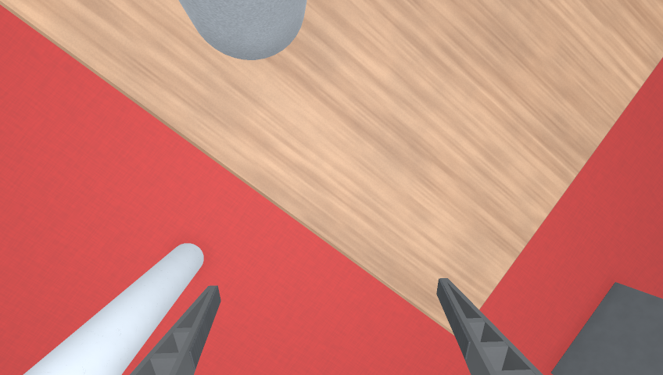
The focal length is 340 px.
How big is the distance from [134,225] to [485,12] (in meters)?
0.982

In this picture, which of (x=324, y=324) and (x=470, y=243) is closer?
(x=470, y=243)

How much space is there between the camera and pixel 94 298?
932 millimetres

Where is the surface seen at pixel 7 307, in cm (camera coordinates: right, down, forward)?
(-86.7, 32.1, 89.9)

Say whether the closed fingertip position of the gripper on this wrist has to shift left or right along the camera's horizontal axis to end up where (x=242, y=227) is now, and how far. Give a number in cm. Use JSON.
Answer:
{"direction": "left", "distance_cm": 25.8}

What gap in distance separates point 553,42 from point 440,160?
124 millimetres

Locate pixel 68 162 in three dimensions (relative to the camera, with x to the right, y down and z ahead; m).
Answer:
(-0.701, -0.066, 0.897)

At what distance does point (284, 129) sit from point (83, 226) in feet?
3.129

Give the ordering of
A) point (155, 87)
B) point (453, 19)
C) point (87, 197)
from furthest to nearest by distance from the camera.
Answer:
point (87, 197) > point (453, 19) > point (155, 87)

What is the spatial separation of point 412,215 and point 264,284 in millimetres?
847

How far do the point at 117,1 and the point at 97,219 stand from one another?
901 mm

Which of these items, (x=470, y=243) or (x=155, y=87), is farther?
(x=470, y=243)

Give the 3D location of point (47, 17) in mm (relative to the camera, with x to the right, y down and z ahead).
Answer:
(-167, -100, 198)

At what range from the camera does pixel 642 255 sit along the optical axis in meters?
1.208

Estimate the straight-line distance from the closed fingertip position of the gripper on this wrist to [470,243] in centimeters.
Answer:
14.8

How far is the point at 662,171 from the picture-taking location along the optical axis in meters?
1.195

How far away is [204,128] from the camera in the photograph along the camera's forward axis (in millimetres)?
216

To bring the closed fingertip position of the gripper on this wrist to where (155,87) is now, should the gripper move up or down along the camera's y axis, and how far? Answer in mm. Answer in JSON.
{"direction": "up", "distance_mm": 108}

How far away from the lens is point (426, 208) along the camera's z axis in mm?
244

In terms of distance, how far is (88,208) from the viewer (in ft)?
2.994

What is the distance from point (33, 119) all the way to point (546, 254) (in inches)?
62.39

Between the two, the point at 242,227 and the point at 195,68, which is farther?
the point at 242,227

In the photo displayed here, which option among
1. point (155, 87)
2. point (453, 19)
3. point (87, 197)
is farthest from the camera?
point (87, 197)

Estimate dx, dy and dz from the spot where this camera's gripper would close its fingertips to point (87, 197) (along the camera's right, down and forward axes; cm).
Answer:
(-66.0, -1.9, 76.2)

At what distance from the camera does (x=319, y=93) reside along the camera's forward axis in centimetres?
22.6

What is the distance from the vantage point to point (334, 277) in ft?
3.395

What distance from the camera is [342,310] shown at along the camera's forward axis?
3.435 ft
